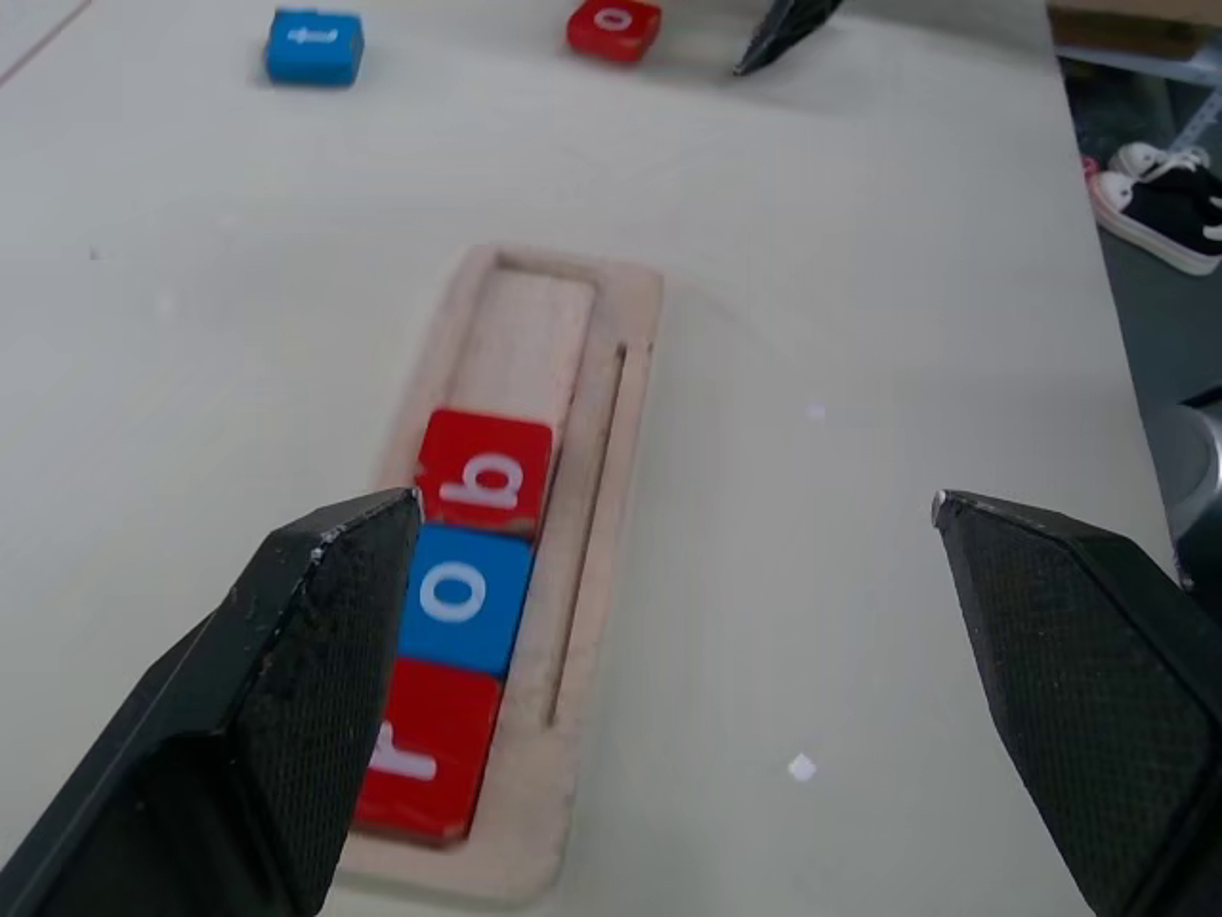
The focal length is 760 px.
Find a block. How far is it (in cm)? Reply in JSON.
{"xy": [440, 721], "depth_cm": 15.0}
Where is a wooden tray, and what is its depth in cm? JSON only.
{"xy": [541, 335], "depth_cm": 21.5}
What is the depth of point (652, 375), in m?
0.214
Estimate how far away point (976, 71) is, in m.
0.315
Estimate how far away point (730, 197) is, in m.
0.256
